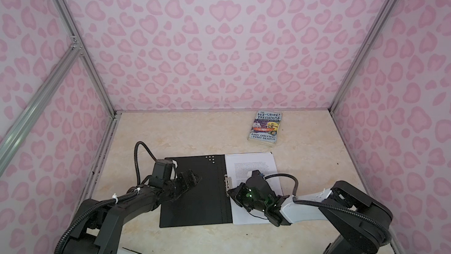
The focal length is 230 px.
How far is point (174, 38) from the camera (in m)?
0.973
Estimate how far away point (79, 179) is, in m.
0.992
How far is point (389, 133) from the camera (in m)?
0.902
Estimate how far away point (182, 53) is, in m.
1.018
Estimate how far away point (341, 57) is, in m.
1.036
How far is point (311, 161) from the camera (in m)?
1.034
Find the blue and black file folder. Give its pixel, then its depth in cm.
(200, 204), 90.6 cm
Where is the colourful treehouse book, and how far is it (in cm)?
(265, 129), 112.1 cm
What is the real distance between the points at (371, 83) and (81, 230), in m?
1.151
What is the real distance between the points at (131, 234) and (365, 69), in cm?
118.5
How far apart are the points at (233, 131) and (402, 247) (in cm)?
78.4
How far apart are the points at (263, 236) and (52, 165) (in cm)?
80.2
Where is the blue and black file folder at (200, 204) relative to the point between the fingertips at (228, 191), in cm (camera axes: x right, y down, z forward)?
-11.1, 4.7, -1.1
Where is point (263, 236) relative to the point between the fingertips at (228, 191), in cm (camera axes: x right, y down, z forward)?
11.7, 13.8, -8.4
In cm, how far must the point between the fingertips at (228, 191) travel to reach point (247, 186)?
20.6
